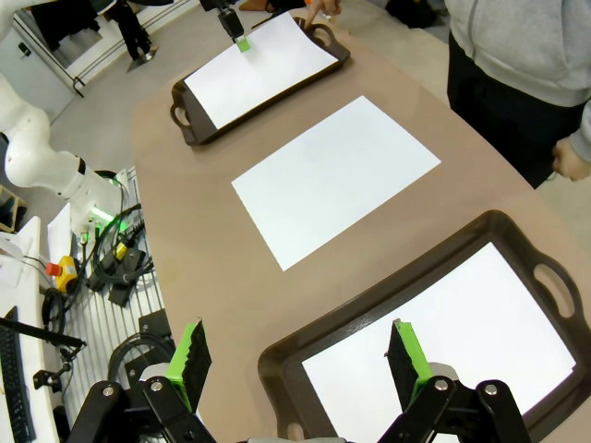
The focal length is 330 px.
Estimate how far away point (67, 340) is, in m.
0.58
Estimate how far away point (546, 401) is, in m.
0.28
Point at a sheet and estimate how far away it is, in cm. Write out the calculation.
Location: (349, 163)
Edge pixels: (257, 226), (403, 128)
Size in pixels = √((403 - 257)² + (226 - 128)²) = 176 px
Physical size ≈ 29.4 cm
Distance from the camera = focal length × physical size / size in pixels = 330 × 29.4 / 176 = 55.1 cm
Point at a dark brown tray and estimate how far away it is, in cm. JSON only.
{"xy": [288, 387], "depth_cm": 40.0}
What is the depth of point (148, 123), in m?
0.78
